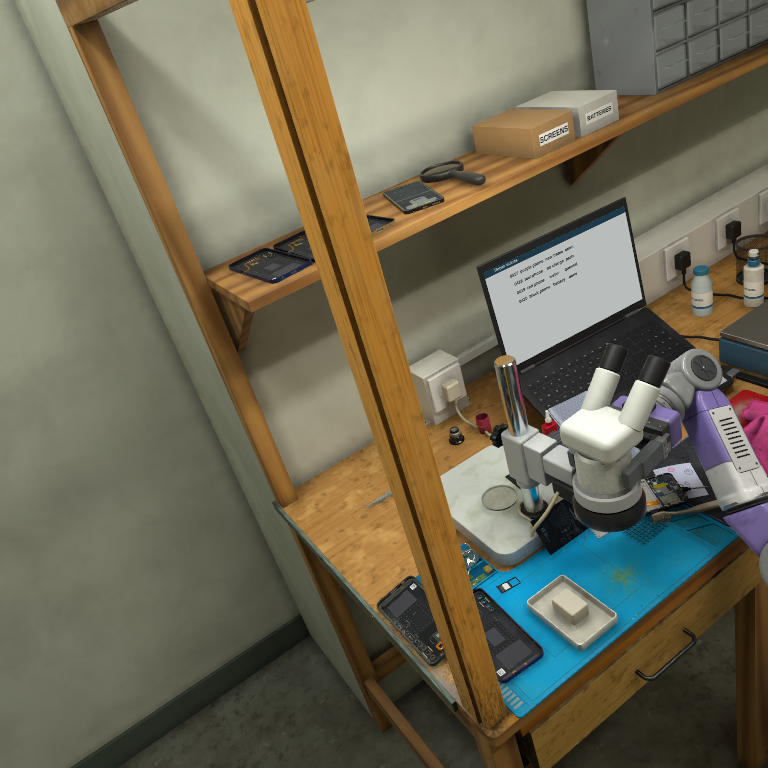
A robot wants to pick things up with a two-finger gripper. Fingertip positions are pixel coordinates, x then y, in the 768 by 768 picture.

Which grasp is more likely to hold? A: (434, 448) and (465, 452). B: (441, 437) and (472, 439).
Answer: B

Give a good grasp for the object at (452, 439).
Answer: [[443, 438], [469, 438]]

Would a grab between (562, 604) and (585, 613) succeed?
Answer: No

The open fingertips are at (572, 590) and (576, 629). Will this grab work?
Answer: No

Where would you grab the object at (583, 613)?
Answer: [[548, 596], [593, 630]]

